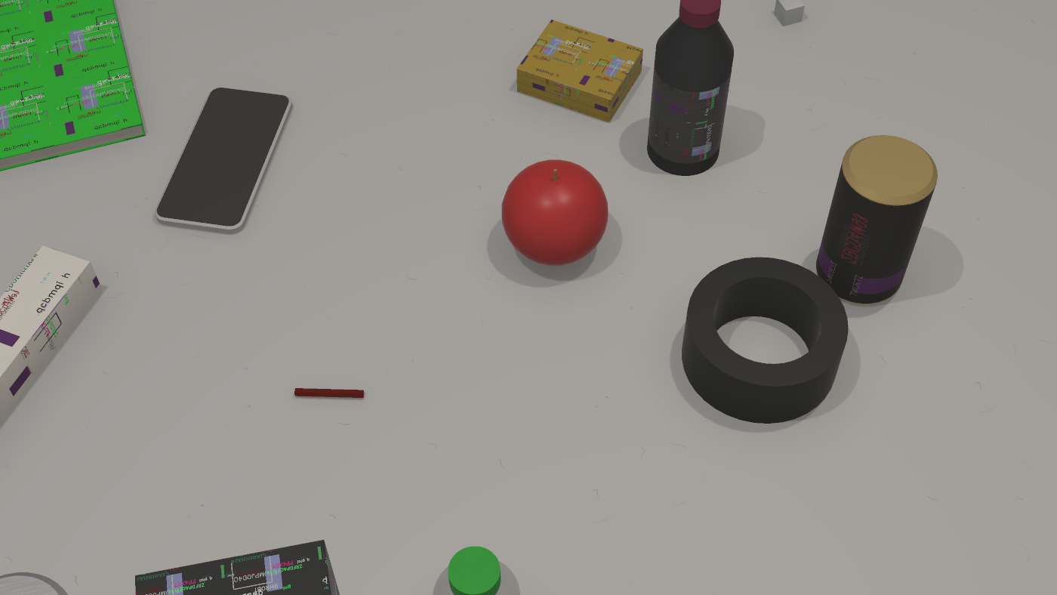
**What's the camera's distance to the phone at pixel (224, 161) (inches)?**
About 43.2in.

**Please estimate how far the box at pixel (580, 70) lies from pixel (524, 577). Measure in inches.**
About 17.8in.

**Estimate the distance between the camera and pixel (439, 568). Measure in inches.**
About 34.9in.

**How far is it from the phone at pixel (224, 161) over to the block at pixel (789, 11) (inches)?**
About 20.1in.

**Is pixel (50, 27) less than 30in from the camera?**
No.

**I'd like the distance from the camera to the block at pixel (789, 11). Measure in inches.**
About 46.9in.

